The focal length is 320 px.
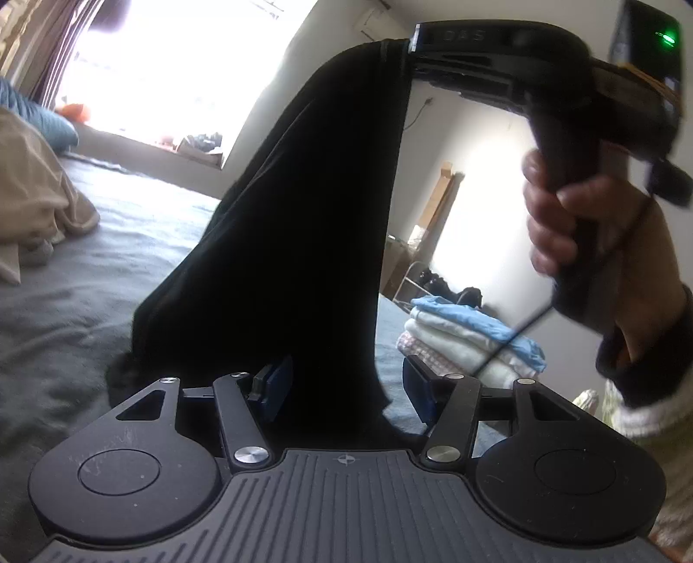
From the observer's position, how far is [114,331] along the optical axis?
1.037ft

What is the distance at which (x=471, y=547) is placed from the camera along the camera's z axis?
0.120 ft

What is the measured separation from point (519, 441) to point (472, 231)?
213.6 cm

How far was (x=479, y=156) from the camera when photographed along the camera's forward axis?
205.3 centimetres

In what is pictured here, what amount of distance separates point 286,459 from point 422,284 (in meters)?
1.974

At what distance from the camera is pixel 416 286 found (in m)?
2.032

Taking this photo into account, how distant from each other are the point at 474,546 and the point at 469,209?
88.02 inches

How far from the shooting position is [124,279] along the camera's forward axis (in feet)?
1.433

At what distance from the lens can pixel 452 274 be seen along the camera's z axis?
205.8 centimetres

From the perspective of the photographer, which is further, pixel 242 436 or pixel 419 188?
pixel 419 188

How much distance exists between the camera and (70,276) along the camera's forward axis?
35.9 centimetres

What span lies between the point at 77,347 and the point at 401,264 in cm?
210.4

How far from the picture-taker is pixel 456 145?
7.248 feet

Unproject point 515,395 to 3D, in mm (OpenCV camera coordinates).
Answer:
(48, 31, 81)

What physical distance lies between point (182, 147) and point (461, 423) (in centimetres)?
252.2

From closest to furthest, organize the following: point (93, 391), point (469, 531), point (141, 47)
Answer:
point (469, 531) < point (93, 391) < point (141, 47)

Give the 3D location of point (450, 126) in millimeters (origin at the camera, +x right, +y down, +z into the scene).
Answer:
(813, -1269, 2272)

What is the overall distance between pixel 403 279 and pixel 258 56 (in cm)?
228.7

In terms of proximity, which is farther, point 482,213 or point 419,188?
point 419,188

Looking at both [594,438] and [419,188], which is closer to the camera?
[594,438]

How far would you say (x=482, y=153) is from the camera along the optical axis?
6.688ft

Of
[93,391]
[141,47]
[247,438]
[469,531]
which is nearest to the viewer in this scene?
[469,531]

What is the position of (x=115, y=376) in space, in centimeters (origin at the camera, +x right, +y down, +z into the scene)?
(-22.6, 8.8, 24.8)
